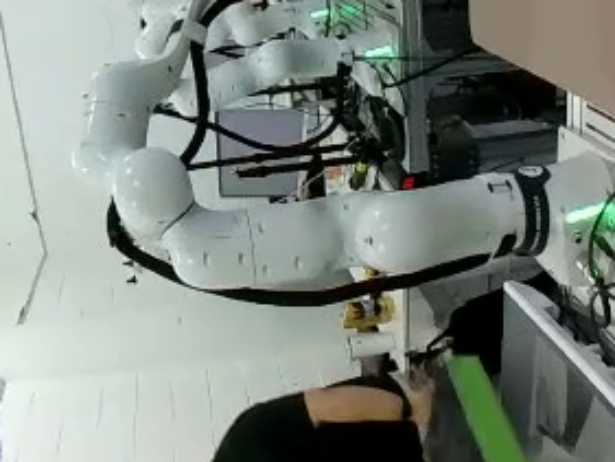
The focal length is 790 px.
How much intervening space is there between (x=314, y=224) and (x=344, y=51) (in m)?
1.391

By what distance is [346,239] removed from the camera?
1049 millimetres

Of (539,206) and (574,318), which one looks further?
(574,318)

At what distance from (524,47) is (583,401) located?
532mm

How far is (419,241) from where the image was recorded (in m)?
1.026

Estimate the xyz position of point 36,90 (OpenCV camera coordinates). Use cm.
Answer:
(-180.6, -92.8, 499.7)

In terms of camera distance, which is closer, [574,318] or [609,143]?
[609,143]

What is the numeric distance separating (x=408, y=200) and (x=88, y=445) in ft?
10.165

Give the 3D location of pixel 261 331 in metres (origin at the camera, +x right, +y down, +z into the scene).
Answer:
(-0.260, 0.590, 4.596)

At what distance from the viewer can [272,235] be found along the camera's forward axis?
40.73 inches

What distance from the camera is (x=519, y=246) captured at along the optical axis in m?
1.097

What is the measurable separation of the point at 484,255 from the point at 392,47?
48.42 inches

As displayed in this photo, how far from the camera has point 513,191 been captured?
1.083 m

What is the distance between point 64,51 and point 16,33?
34.5 centimetres

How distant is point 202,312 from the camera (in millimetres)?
4777

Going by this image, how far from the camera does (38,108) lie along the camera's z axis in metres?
5.045

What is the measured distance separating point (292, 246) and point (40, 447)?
3.081 m

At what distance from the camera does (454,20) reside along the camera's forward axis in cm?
230.2

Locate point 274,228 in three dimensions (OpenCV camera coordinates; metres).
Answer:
(-0.043, -0.003, 1.038)

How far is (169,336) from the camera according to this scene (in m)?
4.559
